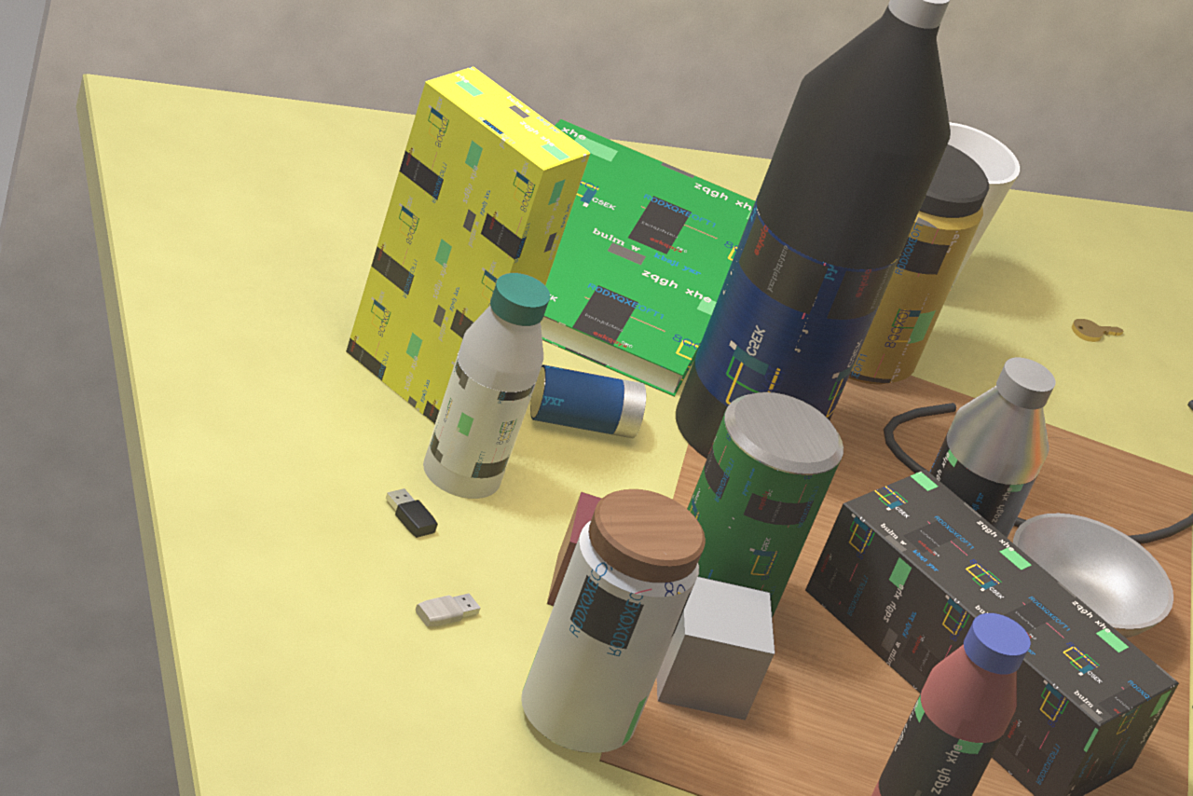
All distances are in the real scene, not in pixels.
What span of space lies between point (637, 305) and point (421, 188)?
0.730ft

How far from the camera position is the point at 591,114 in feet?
6.74

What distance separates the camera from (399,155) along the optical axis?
1.85 m

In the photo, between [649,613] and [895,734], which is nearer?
[649,613]

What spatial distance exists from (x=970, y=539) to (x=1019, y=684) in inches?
3.92

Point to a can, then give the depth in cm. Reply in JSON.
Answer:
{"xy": [763, 490], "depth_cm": 149.1}

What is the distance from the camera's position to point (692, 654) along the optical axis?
1473 mm

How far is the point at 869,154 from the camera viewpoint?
154.3cm

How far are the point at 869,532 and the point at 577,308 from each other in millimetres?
271

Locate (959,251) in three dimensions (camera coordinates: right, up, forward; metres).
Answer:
(0.221, 0.089, 1.735)

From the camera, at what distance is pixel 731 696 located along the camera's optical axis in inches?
58.67

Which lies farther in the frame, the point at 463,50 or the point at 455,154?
the point at 463,50

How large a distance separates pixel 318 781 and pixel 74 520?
33.90 inches

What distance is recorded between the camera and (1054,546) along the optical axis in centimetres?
168.1

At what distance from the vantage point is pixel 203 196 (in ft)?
5.72

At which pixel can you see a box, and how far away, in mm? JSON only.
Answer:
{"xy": [961, 569], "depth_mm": 1547}

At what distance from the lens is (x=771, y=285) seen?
1.60 metres

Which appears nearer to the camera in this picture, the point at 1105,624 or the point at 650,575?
the point at 650,575

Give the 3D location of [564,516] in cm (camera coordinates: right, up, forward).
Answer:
(-1.8, -6.6, 159.5)
